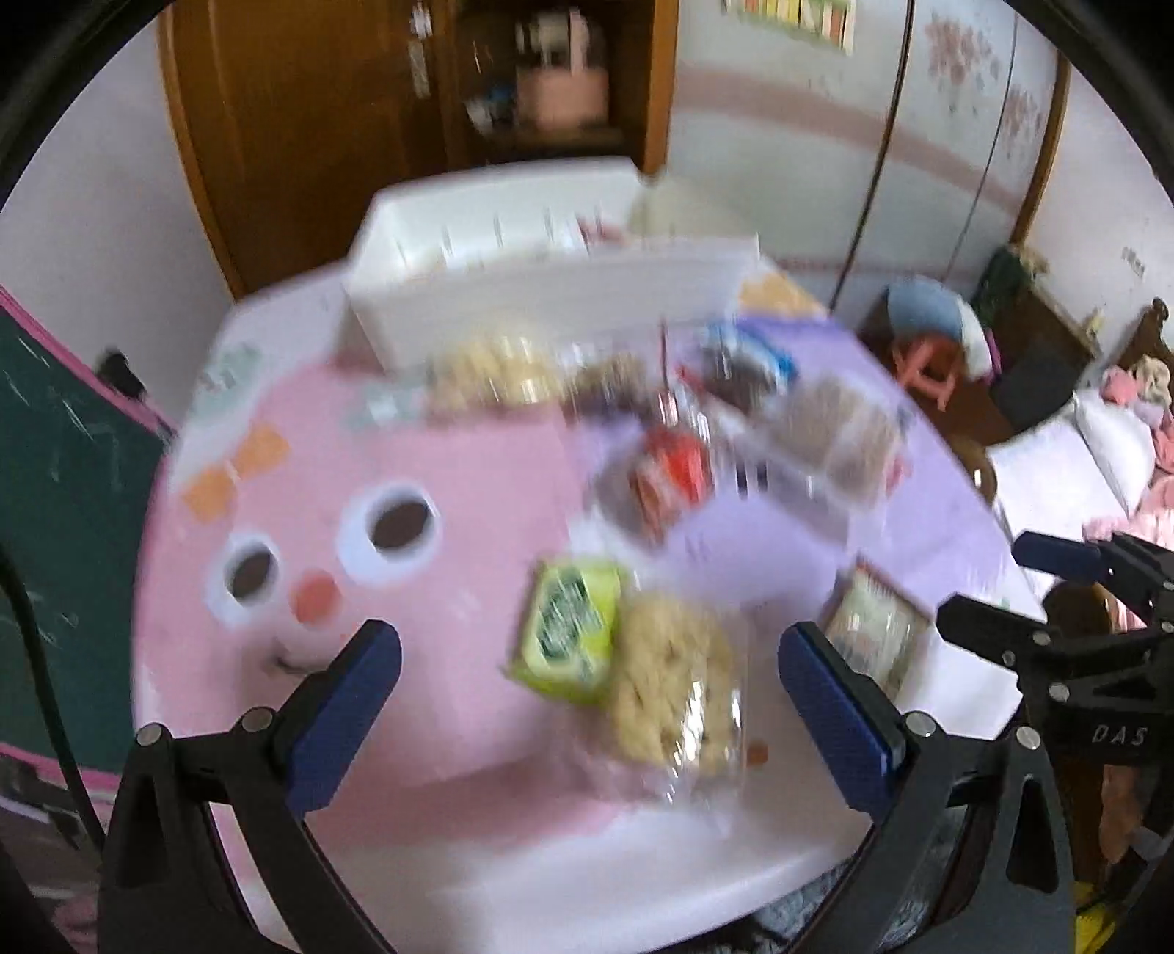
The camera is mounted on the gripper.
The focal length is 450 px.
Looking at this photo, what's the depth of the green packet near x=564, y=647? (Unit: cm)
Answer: 20.0 cm
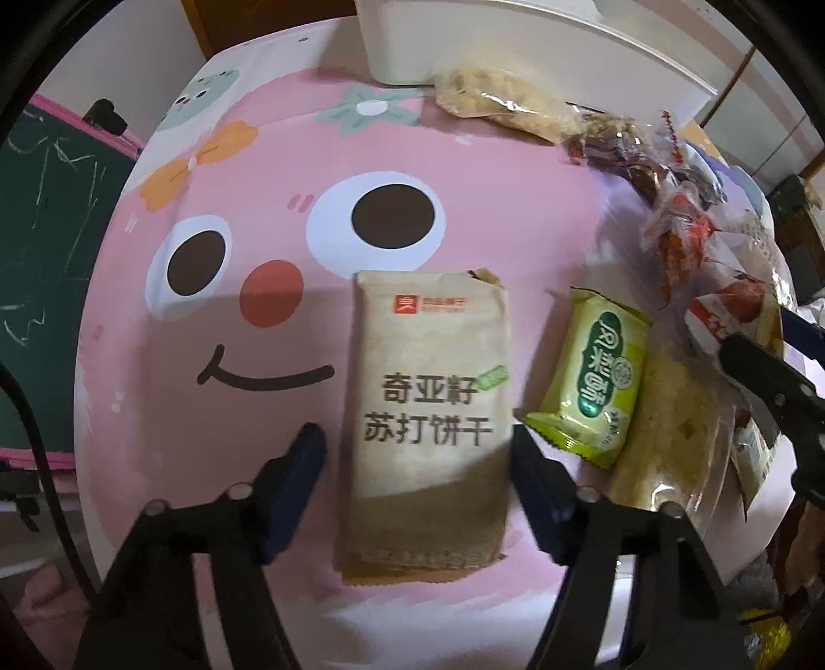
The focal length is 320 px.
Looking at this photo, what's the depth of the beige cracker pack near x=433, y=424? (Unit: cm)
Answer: 10.8 cm
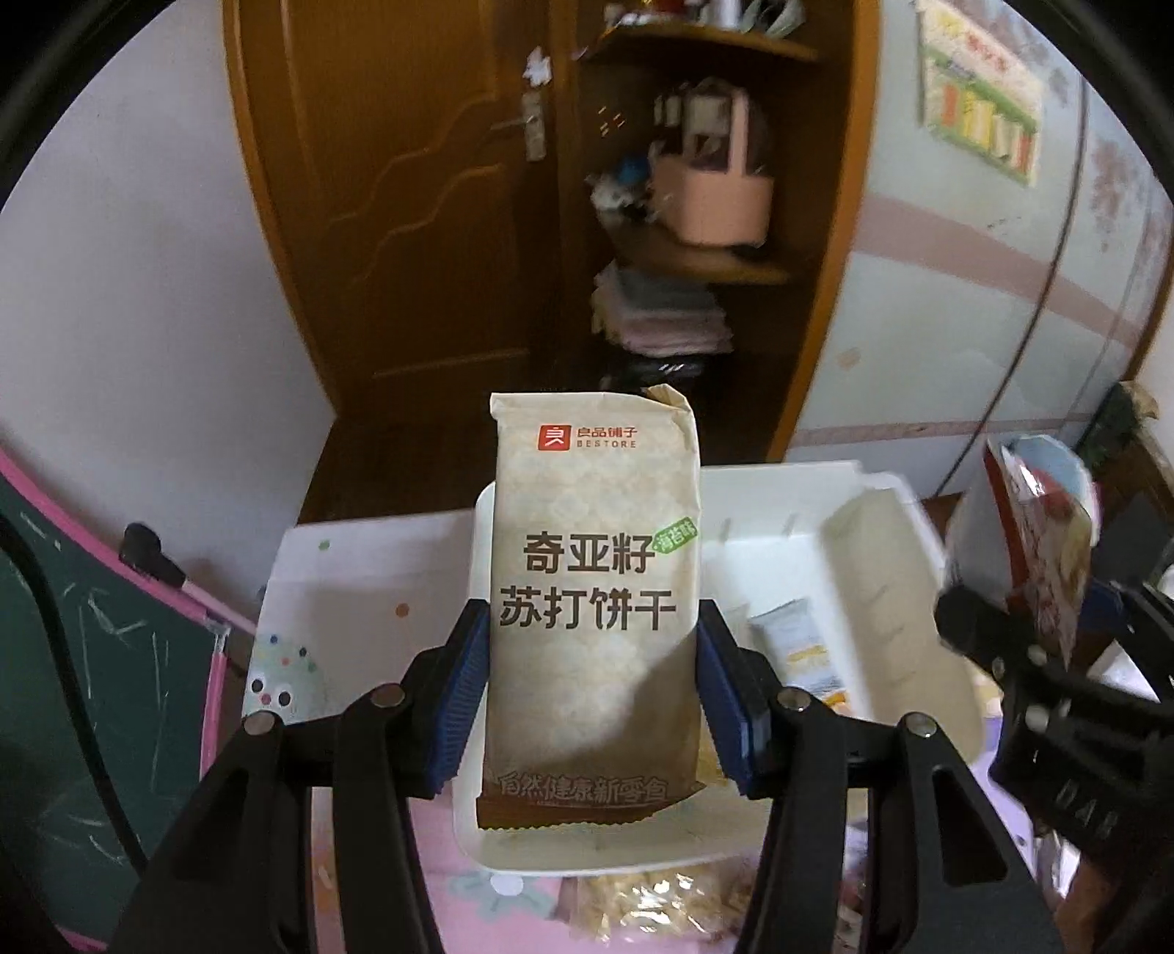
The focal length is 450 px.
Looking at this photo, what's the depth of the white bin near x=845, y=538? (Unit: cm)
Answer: 34.4 cm
